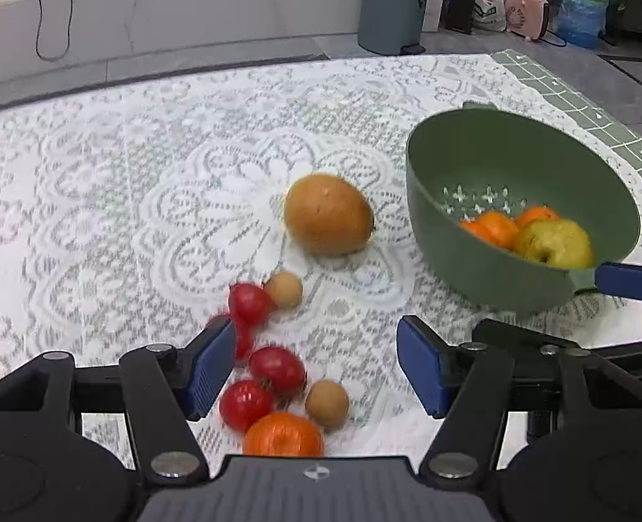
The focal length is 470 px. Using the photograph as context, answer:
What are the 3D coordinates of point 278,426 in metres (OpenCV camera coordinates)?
(-0.022, 0.087, 0.238)

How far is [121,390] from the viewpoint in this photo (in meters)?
0.09

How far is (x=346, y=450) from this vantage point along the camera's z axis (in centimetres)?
26.6

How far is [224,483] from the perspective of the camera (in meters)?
0.06

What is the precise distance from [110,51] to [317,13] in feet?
2.66

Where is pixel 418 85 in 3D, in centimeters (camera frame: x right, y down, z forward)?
(13.2, -23.4, 59.8)

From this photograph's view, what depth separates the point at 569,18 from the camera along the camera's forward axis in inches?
80.34

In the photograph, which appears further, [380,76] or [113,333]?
[380,76]

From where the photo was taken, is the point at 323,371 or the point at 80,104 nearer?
the point at 323,371

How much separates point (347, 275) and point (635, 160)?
458mm

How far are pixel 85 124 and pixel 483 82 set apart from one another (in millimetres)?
542

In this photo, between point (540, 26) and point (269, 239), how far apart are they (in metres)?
2.23

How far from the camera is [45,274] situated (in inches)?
13.07

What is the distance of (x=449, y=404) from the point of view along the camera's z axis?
0.10 meters

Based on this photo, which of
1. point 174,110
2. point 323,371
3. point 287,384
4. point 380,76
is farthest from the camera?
point 380,76

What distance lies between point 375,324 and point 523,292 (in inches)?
4.13

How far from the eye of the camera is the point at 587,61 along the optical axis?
76.56 inches

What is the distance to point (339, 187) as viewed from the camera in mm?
343

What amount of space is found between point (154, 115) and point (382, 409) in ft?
1.33

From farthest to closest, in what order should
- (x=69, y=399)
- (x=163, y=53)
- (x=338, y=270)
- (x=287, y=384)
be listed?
(x=163, y=53)
(x=338, y=270)
(x=287, y=384)
(x=69, y=399)

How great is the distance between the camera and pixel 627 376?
3.20 inches

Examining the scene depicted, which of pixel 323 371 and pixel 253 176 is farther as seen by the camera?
pixel 253 176

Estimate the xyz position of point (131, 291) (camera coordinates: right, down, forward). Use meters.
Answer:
(-0.140, 0.025, 0.332)
